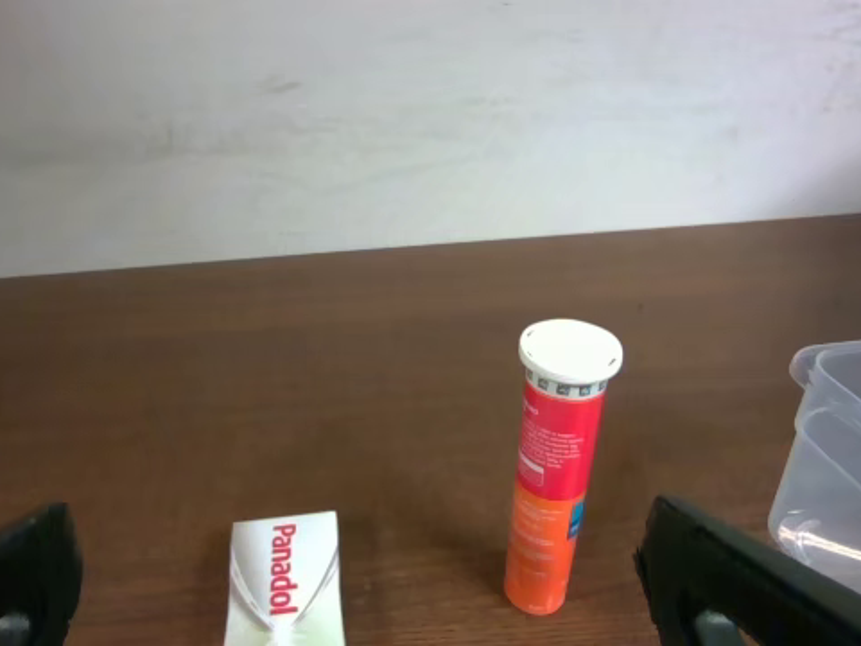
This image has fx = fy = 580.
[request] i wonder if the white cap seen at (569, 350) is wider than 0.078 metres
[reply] no
